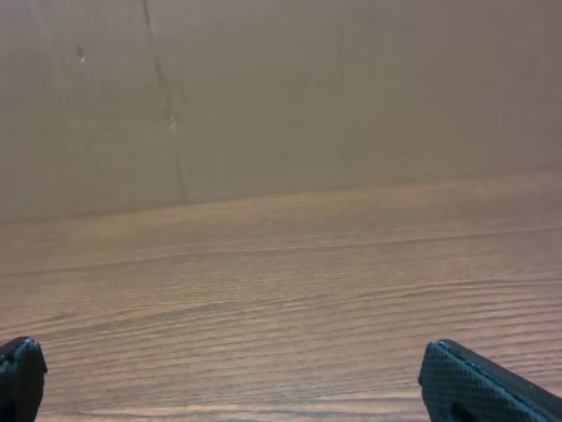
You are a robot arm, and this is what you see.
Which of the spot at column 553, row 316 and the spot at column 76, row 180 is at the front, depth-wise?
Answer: It looks like the spot at column 553, row 316 is nearer.
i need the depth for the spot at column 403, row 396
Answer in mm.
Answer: 299mm from the camera.
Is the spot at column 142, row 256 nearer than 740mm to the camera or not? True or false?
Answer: True
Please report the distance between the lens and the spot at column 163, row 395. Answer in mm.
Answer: It's roughly 306mm from the lens.
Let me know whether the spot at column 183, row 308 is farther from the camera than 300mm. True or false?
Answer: True
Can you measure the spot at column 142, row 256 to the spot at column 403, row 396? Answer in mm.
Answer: Somewhere around 337mm.
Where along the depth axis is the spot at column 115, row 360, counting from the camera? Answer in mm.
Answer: 341mm from the camera.
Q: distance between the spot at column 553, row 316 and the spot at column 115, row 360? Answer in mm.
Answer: Around 373mm, point to point.
